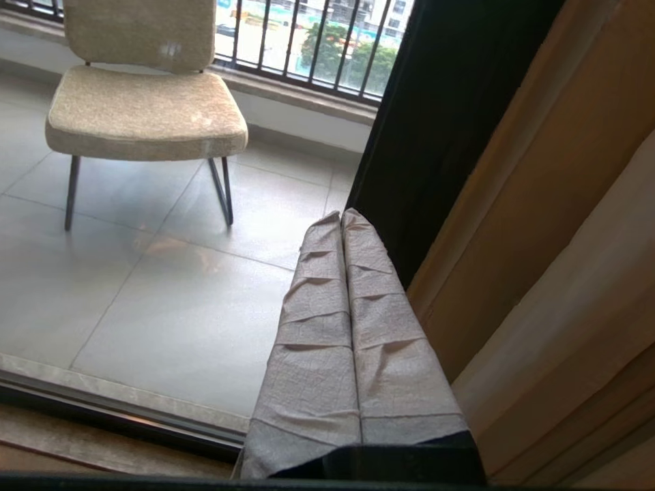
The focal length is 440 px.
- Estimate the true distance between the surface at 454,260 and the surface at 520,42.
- 232 millimeters.
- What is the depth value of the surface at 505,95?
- 476 millimeters.
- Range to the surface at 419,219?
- 585 millimeters.
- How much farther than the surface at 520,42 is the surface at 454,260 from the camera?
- 70 millimeters.
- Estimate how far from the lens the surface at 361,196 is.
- 585 millimeters.
